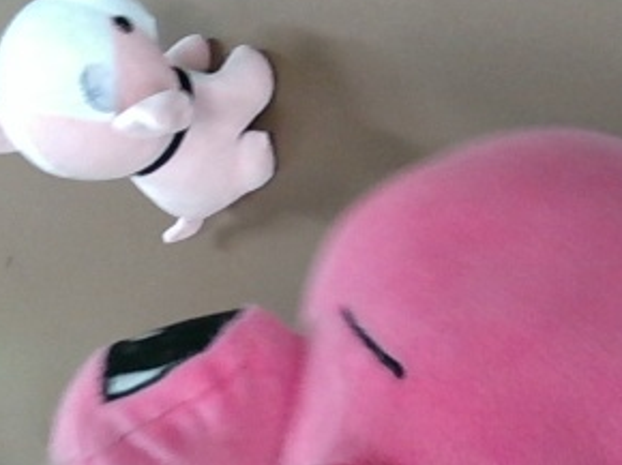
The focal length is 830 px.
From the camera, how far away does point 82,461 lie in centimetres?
19.1

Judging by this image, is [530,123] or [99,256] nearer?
[530,123]

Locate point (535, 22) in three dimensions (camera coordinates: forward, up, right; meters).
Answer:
(0.460, 0.114, 0.122)

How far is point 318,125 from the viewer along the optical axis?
0.556m

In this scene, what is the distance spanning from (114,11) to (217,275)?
0.744 ft

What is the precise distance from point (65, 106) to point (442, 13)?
21.8cm

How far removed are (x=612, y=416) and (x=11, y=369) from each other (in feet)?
2.411

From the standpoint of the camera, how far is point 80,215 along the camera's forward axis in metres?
0.715

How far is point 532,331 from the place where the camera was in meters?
0.210

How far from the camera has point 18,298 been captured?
31.21 inches

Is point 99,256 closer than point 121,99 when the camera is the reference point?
No

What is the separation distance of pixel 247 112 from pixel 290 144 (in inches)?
1.52

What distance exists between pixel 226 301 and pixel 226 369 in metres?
0.441

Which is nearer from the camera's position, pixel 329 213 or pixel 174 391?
pixel 174 391

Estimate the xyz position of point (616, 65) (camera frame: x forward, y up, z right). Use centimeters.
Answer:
(43.8, 8.7, 16.0)

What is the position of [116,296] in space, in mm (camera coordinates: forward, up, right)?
(708, -56, -164)

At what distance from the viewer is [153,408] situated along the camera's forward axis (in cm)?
18.8

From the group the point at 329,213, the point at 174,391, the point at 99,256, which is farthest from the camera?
the point at 99,256

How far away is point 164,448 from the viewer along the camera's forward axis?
0.609 ft

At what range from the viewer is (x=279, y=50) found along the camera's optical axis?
56.3cm

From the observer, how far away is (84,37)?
1.499ft

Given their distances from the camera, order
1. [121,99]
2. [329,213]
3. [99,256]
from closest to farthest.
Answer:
[121,99]
[329,213]
[99,256]

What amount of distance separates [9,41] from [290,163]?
0.194 metres
